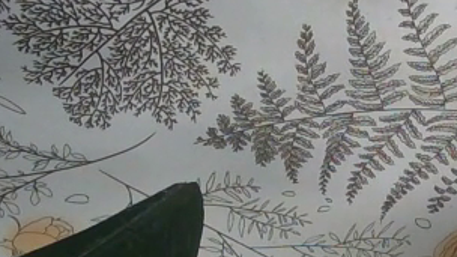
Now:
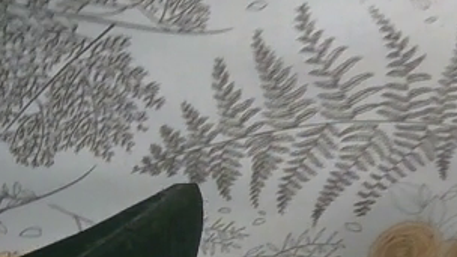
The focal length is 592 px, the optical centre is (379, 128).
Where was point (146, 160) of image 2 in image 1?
[212, 131]
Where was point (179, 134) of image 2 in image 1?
[251, 106]
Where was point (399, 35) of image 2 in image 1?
out of view
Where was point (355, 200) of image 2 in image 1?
[430, 195]
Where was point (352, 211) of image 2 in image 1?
[425, 206]
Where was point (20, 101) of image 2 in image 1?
[79, 53]
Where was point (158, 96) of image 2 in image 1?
[234, 62]
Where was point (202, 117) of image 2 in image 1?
[279, 90]
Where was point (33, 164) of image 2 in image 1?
[87, 125]
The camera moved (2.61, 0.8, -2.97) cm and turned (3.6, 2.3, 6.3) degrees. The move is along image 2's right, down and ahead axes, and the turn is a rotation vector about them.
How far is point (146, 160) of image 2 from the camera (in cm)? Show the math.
In image 1: (212, 131)
Lens distortion: small
With the camera's turn undone = (212, 131) rotated by (-3.6, -2.3, -6.3) degrees = (189, 188)
Shift in x = 189 - 146 = 43 px
Pixels from centre = 189 - 379 = -190 px
Depth = (focal length * move right - pixels from centre * move ahead) / shift = (592 * 2.61 - (-190) * (-2.97)) / 43 = (1545.12 - 564.3) / 43 = 980.82 / 43 = 22.8 cm
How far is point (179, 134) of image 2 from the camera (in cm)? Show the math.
In image 1: (251, 106)
Lens distortion: small
With the camera's turn undone = (251, 106) rotated by (-3.6, -2.3, -6.3) degrees = (226, 159)
Shift in x = 226 - 179 = 47 px
Pixels from centre = 226 - 379 = -153 px
Depth = (focal length * move right - pixels from centre * move ahead) / shift = (592 * 2.61 - (-153) * (-2.97)) / 47 = (1545.12 - 454.41) / 47 = 1090.71 / 47 = 23.2 cm
